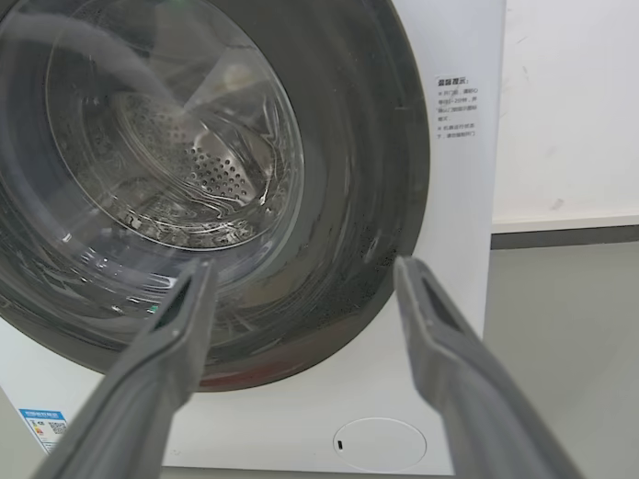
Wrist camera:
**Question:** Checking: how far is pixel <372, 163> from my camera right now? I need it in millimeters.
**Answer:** Estimated at 350 mm.

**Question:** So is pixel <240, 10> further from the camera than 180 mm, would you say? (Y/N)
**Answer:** Y

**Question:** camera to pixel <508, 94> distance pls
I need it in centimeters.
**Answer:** About 90 cm.

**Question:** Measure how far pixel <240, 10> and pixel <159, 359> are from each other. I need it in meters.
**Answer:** Looks like 0.30 m.

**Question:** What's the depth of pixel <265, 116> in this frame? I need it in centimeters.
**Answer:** Looks like 40 cm.

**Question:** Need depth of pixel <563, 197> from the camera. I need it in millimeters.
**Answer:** Looks like 988 mm.

